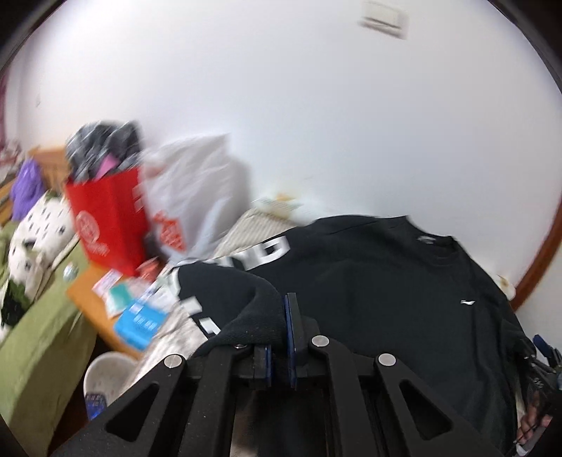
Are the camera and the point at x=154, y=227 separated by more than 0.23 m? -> Yes.
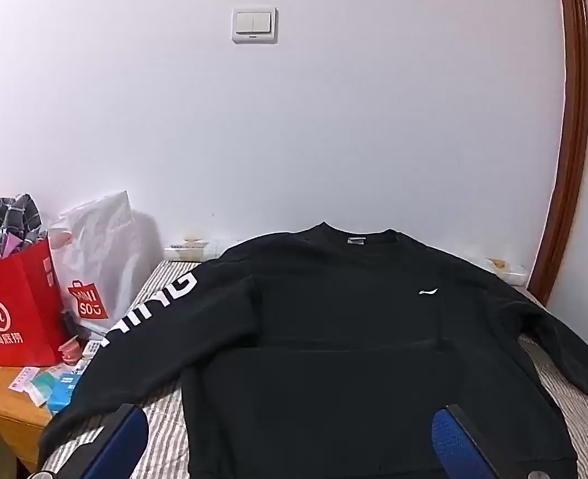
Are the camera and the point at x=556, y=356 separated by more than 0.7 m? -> No.
